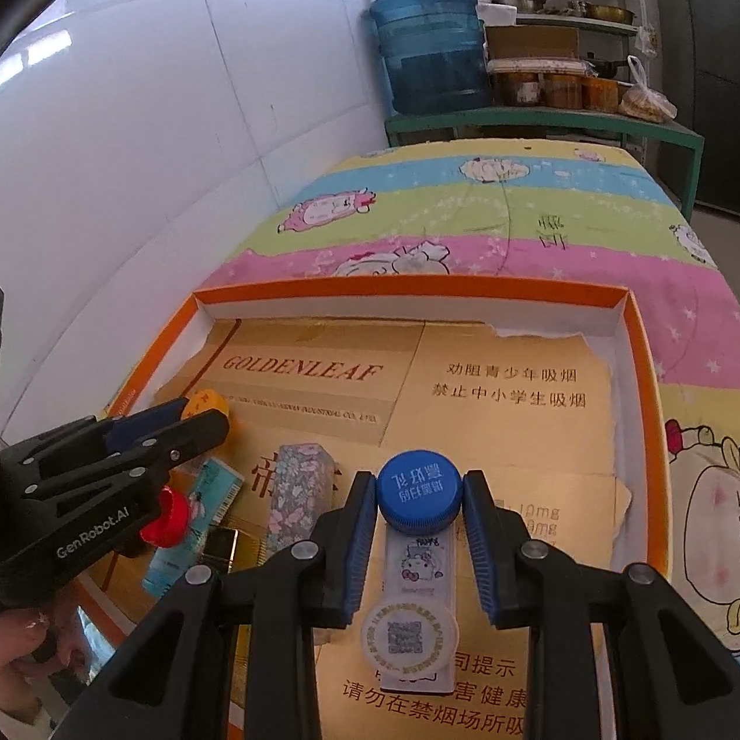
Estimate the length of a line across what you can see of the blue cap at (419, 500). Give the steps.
True size ≈ 3.0 cm
Edge pixels: (419, 450), (419, 536)
Size in the image = 536 − 450 = 86 px
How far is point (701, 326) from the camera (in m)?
0.175
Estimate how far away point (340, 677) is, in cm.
10.1
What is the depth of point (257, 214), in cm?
40.2
